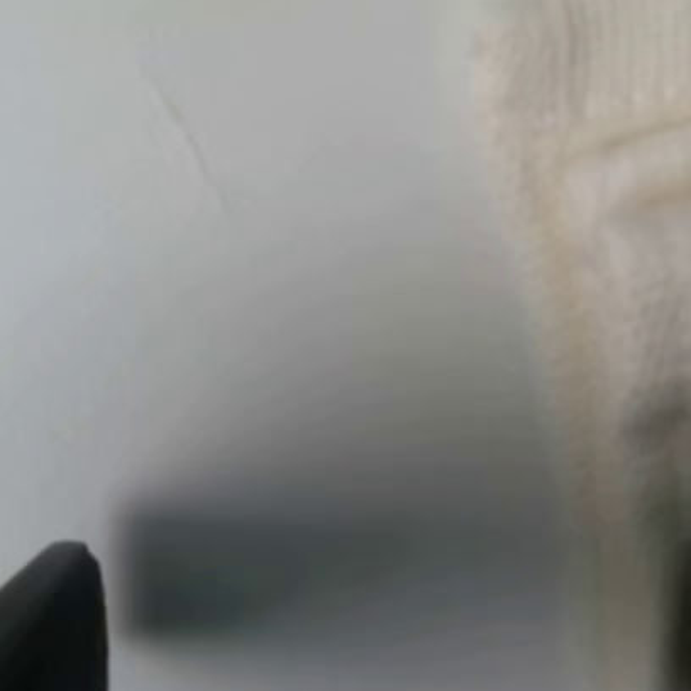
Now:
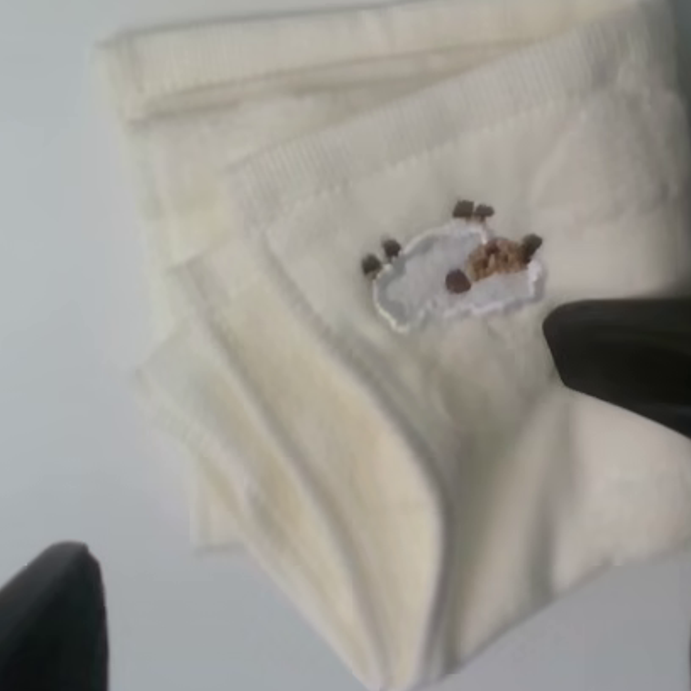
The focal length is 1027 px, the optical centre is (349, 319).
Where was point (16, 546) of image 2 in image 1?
out of view
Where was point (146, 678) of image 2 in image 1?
out of view
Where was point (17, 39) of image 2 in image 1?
out of view
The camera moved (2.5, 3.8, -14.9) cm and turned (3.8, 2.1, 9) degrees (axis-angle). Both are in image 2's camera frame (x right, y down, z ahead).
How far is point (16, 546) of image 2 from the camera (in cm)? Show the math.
Same point in image 1: out of view, so can't triangulate
Estimated depth ≈ 27.7 cm
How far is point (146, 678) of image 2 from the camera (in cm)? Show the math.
Same point in image 1: out of view, so can't triangulate
Estimated depth ≈ 28.8 cm
